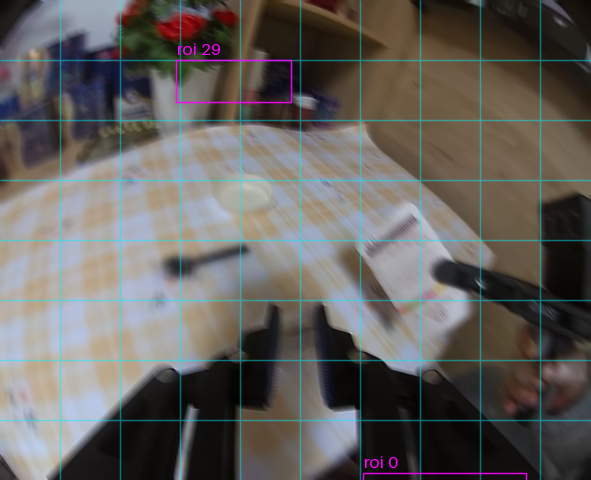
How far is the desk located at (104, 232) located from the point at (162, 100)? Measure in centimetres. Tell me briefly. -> Just about 32.5 cm.
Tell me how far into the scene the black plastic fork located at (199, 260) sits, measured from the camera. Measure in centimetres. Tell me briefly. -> About 24.9 cm.
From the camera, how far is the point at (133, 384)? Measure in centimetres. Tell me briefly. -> About 13.9 cm.
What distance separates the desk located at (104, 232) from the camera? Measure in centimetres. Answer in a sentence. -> That's 23.3 cm.
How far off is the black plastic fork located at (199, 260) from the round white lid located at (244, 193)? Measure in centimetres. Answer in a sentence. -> They're about 13.9 cm apart.
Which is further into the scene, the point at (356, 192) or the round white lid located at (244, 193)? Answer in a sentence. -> That would be the point at (356, 192).
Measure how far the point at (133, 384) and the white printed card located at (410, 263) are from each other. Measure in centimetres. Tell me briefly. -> Around 25.8 cm, point to point.
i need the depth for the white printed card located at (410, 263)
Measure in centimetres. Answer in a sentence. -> It's 18.1 cm away.
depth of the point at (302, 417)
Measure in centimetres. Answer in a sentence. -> I'd estimate 16.3 cm.
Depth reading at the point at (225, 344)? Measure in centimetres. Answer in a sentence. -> Its depth is about 19.4 cm.
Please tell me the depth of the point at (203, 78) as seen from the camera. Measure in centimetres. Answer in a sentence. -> Its depth is about 38.0 cm.
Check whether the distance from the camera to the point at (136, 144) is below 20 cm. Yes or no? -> no
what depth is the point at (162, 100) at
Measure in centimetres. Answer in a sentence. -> The point at (162, 100) sits about 38.4 cm away.
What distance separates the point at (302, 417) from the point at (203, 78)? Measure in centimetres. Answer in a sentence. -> I get 56.4 cm.
